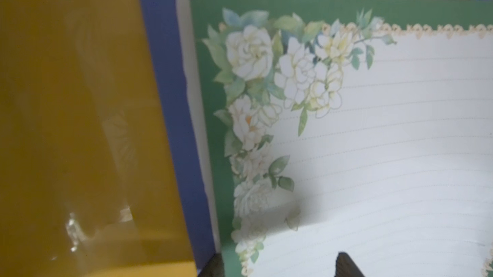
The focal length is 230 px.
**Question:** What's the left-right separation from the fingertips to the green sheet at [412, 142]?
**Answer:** 6 centimetres right.

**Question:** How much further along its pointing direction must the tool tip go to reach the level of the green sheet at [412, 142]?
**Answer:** 3 centimetres.

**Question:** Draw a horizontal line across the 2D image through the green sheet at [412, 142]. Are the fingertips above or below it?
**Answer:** Below.

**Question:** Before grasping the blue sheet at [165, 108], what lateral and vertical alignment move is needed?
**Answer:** 4 centimetres left, then 6 centimetres up.

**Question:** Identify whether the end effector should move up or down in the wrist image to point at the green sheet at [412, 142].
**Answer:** Up.

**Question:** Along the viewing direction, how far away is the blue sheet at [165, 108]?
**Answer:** 7 centimetres.

